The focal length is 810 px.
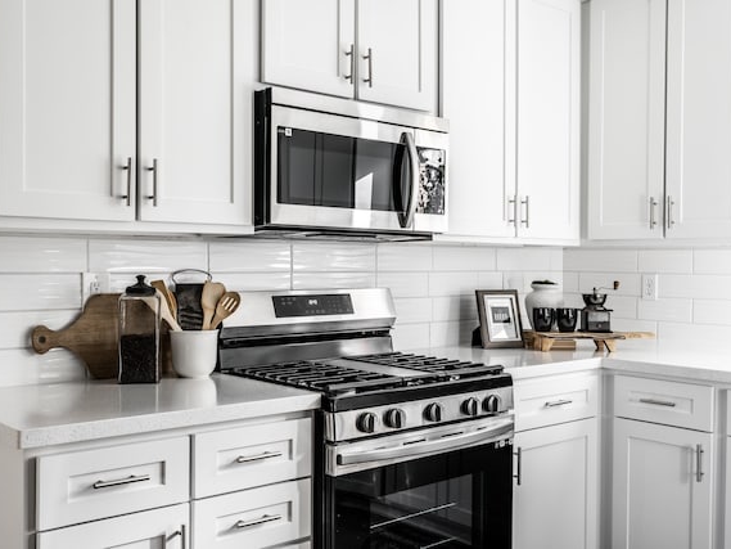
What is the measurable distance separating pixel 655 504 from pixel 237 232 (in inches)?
69.6

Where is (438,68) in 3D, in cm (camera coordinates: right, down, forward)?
(26, -72, 286)

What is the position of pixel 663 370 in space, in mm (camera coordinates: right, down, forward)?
(1034, 334, 2837)

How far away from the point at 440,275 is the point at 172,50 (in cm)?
153

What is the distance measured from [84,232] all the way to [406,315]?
1.43m

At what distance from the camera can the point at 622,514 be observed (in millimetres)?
3016

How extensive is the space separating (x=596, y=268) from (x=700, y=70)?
101cm

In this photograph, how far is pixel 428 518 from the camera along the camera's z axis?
2307 mm

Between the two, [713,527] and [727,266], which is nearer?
[713,527]

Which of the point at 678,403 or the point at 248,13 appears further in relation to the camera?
the point at 678,403

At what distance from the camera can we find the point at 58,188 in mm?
2010

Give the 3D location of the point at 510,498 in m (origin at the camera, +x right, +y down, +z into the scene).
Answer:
(0.46, 0.71, 2.58)

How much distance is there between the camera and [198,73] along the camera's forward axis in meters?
2.25

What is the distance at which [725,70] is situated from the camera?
2.97 metres

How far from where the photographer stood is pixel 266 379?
2.32m

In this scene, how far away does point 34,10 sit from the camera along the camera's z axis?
1973 millimetres

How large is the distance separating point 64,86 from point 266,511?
3.84ft

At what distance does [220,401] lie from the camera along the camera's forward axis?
1985 mm

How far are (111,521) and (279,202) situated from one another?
3.29 feet

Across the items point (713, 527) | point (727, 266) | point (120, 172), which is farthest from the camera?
point (727, 266)

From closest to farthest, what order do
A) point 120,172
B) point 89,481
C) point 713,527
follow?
point 89,481 < point 120,172 < point 713,527

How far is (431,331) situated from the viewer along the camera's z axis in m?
3.30

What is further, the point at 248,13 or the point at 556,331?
the point at 556,331
